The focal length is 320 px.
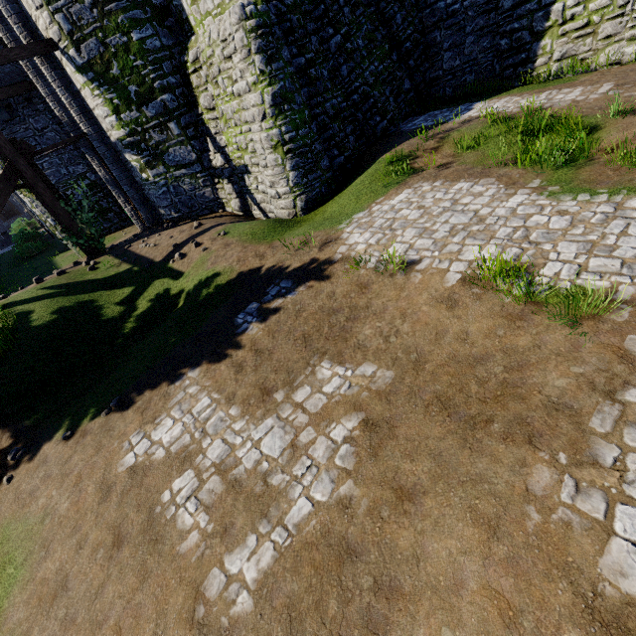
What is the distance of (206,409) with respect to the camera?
5.56m

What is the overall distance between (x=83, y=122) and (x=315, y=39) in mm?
10360

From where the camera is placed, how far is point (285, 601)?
10.2 feet

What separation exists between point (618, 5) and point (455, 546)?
48.5 feet

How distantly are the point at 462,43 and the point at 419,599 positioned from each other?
16518 mm

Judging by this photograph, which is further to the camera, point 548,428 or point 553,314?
point 553,314

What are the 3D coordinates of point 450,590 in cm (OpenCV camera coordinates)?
(109, 225, 262)

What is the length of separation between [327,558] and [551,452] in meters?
2.42

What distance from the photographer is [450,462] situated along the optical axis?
3338mm

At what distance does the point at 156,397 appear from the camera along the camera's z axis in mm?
6277

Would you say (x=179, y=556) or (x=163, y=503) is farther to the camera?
(x=163, y=503)

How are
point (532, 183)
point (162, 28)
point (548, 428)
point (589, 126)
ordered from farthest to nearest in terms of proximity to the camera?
1. point (162, 28)
2. point (589, 126)
3. point (532, 183)
4. point (548, 428)

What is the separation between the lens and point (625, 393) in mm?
3088

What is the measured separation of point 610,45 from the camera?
967cm

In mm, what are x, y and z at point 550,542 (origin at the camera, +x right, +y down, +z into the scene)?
(1827, 1764, 2504)

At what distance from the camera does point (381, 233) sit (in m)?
7.22

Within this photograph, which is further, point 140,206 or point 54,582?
point 140,206

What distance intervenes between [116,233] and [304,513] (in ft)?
76.8

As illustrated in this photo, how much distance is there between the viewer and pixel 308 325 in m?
6.23

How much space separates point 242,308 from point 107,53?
11437mm

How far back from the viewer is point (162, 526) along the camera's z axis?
4.24 m

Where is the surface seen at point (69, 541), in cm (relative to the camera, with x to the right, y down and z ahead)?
(-363, 326, 464)

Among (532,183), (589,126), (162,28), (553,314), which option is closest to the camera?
(553,314)
